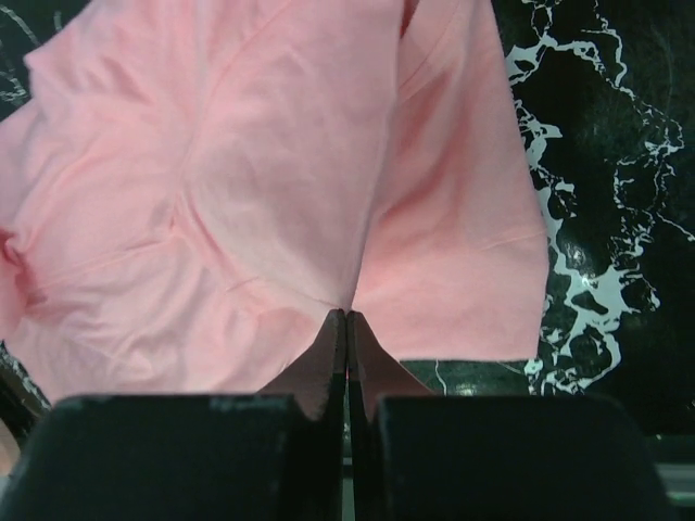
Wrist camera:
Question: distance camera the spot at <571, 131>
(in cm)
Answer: ~18.3 cm

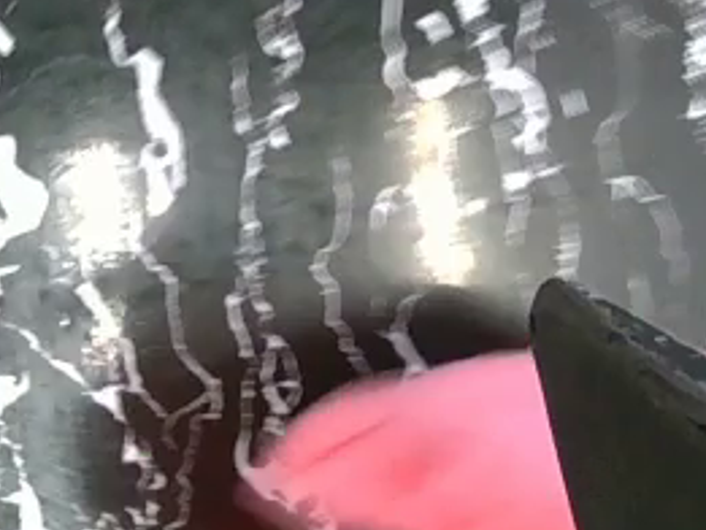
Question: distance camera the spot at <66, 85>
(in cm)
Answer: ~31.7 cm

